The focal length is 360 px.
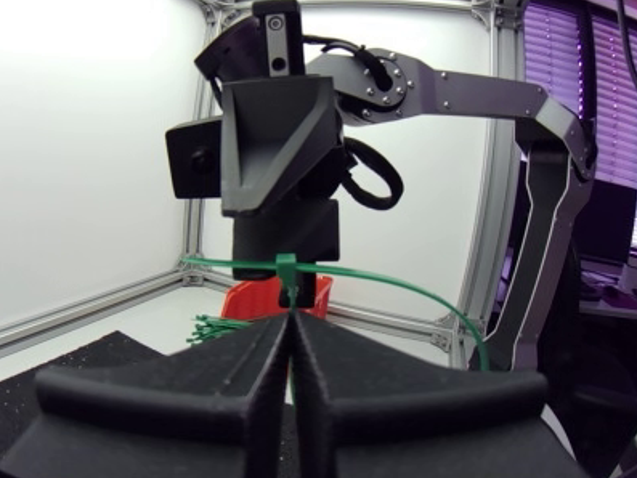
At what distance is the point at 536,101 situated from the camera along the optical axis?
29.1 cm

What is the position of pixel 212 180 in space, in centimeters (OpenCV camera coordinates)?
(-6.0, -3.3, 20.0)

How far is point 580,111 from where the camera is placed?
197.6cm

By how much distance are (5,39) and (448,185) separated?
897 millimetres

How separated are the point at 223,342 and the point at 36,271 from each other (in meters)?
0.675

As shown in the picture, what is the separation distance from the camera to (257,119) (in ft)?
0.490

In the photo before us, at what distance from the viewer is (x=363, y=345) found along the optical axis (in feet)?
0.240

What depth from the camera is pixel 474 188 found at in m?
0.737

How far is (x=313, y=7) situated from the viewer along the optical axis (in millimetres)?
769

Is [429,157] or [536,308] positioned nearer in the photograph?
[536,308]

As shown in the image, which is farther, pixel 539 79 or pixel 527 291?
pixel 539 79

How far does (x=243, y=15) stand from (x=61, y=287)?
0.798 meters

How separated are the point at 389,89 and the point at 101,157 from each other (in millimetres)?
628

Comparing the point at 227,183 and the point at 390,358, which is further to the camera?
the point at 227,183

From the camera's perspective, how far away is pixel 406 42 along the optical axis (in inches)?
28.47

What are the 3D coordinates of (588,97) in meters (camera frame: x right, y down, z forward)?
(1.906, -0.943, 1.879)

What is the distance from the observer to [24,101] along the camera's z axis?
1.409ft

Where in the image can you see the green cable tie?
(291, 262)
